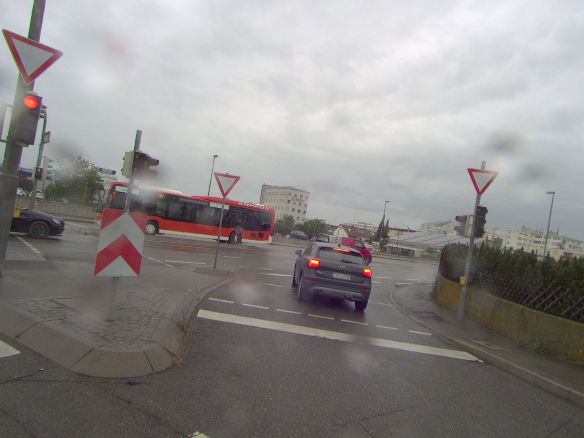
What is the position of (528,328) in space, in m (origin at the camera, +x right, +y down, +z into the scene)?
(5.06, 2.25, 7.34)

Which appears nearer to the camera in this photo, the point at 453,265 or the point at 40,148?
the point at 40,148

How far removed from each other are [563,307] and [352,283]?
169 inches

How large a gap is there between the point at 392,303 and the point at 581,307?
5.42 meters

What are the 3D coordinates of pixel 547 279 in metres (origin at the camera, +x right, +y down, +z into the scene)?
(5.42, 1.22, 7.28)

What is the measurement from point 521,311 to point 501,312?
77 centimetres

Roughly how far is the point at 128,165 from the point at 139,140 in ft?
2.09

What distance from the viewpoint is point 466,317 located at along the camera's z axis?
1004cm

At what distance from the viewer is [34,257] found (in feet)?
28.1

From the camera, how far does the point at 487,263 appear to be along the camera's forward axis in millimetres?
9970

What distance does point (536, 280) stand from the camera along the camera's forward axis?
25.9 feet

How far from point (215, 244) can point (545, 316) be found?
1923cm

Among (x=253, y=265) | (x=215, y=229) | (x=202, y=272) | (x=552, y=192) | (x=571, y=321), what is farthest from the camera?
(x=552, y=192)

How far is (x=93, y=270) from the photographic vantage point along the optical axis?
29.2 feet

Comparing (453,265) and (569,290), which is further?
(453,265)

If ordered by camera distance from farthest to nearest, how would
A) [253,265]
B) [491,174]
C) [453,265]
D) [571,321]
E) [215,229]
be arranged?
1. [215,229]
2. [253,265]
3. [453,265]
4. [491,174]
5. [571,321]

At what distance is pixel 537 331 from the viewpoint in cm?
704

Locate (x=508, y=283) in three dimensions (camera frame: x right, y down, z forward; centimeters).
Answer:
(528, 150, 844)

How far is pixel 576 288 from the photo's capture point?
6639 mm

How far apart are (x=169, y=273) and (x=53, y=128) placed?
4469mm

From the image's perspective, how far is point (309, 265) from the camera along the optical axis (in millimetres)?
8578

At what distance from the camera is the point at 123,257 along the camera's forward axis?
4324 mm

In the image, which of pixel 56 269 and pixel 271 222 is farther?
pixel 271 222
